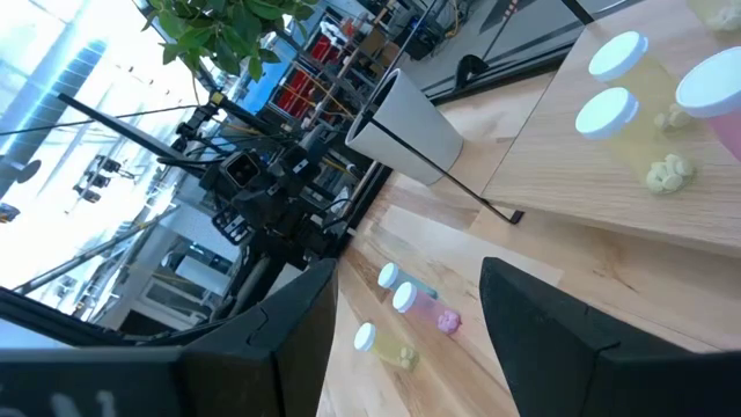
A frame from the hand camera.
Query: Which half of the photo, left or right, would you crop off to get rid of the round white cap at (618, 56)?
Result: right
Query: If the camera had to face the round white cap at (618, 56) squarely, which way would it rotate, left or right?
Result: right
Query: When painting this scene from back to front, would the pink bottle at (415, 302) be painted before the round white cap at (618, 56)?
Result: yes
